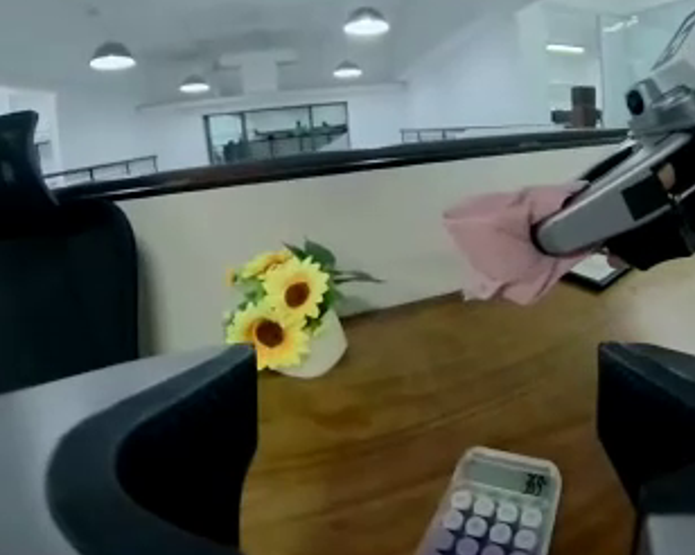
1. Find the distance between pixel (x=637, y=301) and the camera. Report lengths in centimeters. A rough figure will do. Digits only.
47
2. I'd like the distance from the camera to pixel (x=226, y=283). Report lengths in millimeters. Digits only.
606
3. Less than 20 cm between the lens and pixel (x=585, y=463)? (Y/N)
N
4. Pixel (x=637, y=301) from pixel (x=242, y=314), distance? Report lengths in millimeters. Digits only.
624
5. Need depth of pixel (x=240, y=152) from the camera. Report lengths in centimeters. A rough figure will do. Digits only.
521
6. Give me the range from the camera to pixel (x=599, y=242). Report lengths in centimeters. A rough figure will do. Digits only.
16
